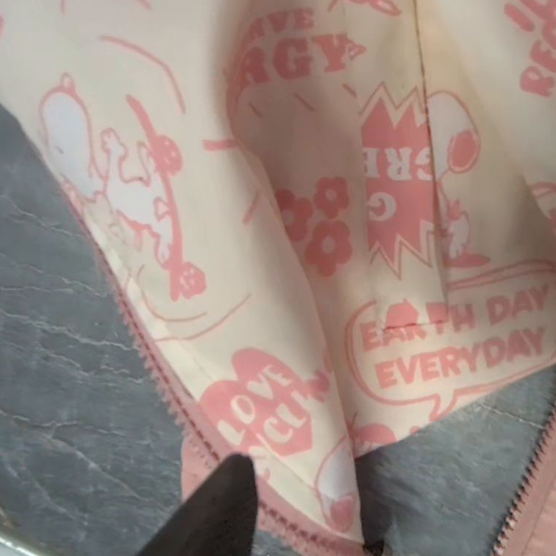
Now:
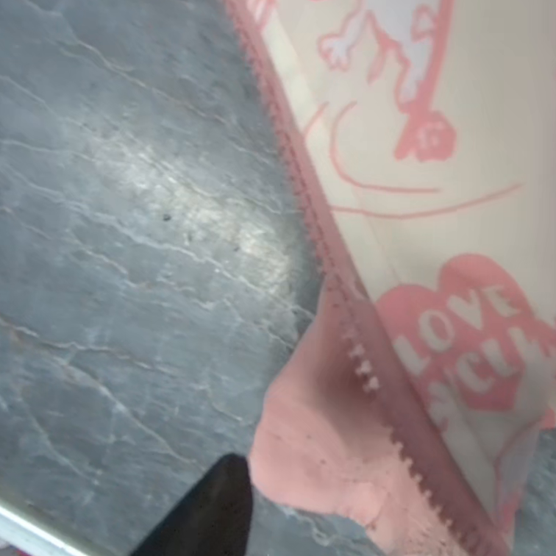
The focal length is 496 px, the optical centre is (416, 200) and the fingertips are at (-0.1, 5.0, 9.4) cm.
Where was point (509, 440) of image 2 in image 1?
[318, 469]
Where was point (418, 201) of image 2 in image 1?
[199, 324]
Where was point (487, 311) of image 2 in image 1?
[273, 385]
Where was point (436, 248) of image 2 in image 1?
[223, 351]
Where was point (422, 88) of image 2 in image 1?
[173, 249]
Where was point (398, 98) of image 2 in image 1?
[159, 260]
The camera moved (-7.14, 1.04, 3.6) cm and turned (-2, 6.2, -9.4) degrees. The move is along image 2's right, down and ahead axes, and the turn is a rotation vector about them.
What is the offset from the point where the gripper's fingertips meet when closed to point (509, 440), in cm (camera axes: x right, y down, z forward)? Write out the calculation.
In image 1: (318, 469)
Lens distortion: small
With the camera's turn undone = (318, 469) rotated by (2, -6.2, 9.4) degrees = (221, 431)
Shift in x = 221 - 509 = -288 px
Pixels from centre = 221 - 416 = -195 px
Depth = (focal length · move right - pixels from centre · move ahead) / shift = (496 · (-7.14) - (-195) · 3.6) / (-288) = (-3541.44 - (-702)) / (-288) = -2839.44 / (-288) = 9.9 cm
Right of the camera ≈ 1.8 cm
Down from the camera ≈ 4.5 cm
Offset = (right, down, depth) - fingertips = (1.8, 4.5, 9.9) - (-0.1, 5.0, 9.4) = (1.9, -0.5, 0.5) cm
Between the fingers? maybe
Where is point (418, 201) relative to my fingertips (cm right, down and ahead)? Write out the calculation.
In image 1: (199, 324)
Lens distortion: small
With the camera's turn undone = (199, 324) rotated by (2, -6.2, 9.4) degrees = (116, 269)
Shift in x = 116 - 418 = -302 px
Pixels from centre = 116 - 416 = -300 px
Depth = (focal length · move right - pixels from centre · move ahead) / shift = (496 · (-7.14) - (-300) · 3.6) / (-302) = (-3541.44 - (-1080)) / (-302) = -2461.44 / (-302) = 8.2 cm
Right of the camera = (x - centre x) · depth / focal length = (418 - 416) · 8.2 / 496 = 0.0 cm
Down from the camera = (y - centre y) · depth / focal length = (201 - 200) · 8.2 / 496 = 0.0 cm
Offset = (right, down, depth) - fingertips = (0.0, 0.0, 8.2) - (-0.1, 5.0, 9.4) = (0.1, -5.0, -1.2) cm
Between the fingers? no
